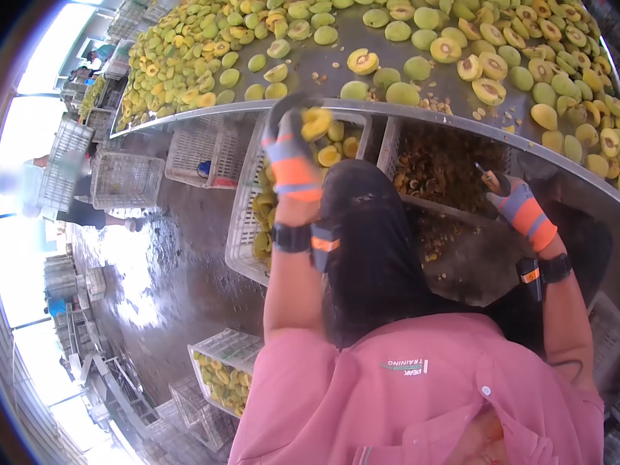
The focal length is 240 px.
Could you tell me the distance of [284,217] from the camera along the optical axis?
287 millimetres

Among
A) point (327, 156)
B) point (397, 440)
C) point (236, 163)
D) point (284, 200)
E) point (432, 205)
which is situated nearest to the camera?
point (397, 440)

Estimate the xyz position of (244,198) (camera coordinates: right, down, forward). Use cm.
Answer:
(-21.0, -11.0, 74.0)

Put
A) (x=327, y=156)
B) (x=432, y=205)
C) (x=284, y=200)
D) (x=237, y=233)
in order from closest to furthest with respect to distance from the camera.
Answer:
(x=284, y=200), (x=432, y=205), (x=327, y=156), (x=237, y=233)

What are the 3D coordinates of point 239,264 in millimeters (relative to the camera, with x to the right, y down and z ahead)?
(-233, 102, 759)

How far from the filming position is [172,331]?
155.2 cm

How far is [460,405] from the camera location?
135 mm

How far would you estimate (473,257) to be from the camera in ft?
2.233

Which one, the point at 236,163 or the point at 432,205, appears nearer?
the point at 432,205

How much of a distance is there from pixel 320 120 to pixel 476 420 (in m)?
0.373

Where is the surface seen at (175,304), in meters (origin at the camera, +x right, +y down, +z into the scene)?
(-0.987, 0.494, 1.464)

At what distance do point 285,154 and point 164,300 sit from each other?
1762 mm

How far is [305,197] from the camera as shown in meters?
0.281

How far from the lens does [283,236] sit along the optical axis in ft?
0.978

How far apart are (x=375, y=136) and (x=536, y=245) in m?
0.543

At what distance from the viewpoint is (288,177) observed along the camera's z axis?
0.271 m

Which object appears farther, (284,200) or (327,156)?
(327,156)

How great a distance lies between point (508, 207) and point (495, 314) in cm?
23.1

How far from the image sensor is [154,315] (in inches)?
64.41

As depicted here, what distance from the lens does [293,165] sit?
262mm

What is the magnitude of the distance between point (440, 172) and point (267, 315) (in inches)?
23.48

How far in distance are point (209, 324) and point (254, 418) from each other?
134.4 cm
